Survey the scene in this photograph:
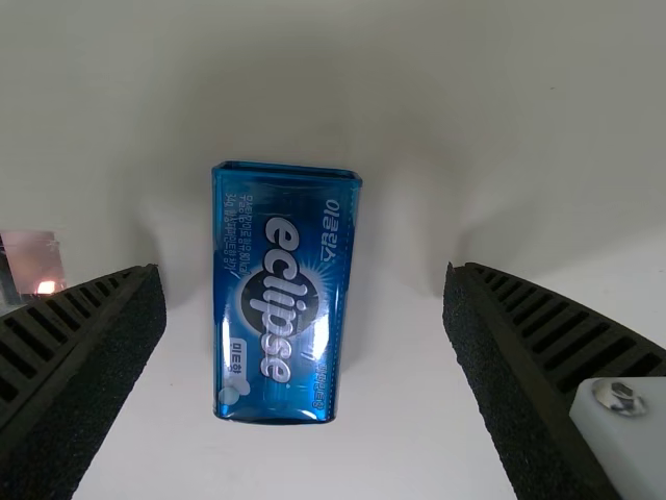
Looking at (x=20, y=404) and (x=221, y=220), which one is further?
(x=221, y=220)

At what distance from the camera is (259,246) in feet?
0.366

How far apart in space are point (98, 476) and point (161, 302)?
0.313 feet

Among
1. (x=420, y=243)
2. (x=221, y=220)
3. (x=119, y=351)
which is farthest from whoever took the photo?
(x=420, y=243)

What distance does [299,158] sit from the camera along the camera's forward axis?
0.407ft

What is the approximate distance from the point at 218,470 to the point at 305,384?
0.071 metres

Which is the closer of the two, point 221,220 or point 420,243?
point 221,220

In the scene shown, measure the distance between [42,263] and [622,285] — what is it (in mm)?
197

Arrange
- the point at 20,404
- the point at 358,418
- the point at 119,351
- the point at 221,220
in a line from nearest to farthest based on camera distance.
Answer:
the point at 20,404, the point at 119,351, the point at 221,220, the point at 358,418

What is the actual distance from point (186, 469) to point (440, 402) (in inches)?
4.08

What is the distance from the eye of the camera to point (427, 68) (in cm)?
11.7

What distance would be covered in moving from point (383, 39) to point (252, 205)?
0.196 feet

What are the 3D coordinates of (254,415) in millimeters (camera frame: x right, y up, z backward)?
(-25, -51, -126)

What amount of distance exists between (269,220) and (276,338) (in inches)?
1.37

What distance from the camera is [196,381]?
0.148 meters

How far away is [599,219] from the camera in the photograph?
135 millimetres

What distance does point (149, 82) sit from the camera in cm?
11.5

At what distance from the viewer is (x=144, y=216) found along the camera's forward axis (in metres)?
0.128

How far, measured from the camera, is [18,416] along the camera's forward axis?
0.063m

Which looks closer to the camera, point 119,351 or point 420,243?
point 119,351

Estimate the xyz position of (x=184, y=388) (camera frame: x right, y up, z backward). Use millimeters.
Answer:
(-55, -51, -149)

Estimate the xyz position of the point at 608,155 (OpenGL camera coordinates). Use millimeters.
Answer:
(87, 30, -128)

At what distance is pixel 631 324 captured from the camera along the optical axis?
0.488ft
